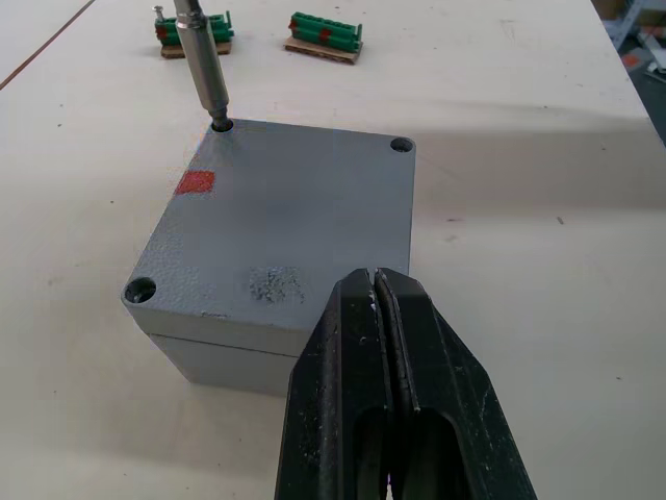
> If you measured straight from the lid at 286,223 to point 236,243 with a ruler, what would you get, in cm?
1.4
> In this picture, how far from the camera is point 375,179, in cm?
12.7
> Which of point 110,340 and point 236,243 is at the greater distance from the camera?
point 110,340
> Estimate the camera's range to the lid at 286,223. I need it in cm.
11.1
> Next, the distance between point 375,179 and point 182,40. I need it in cm.
6.9
> What's farther from the viewpoint: point 1,430 or point 505,222?
point 505,222
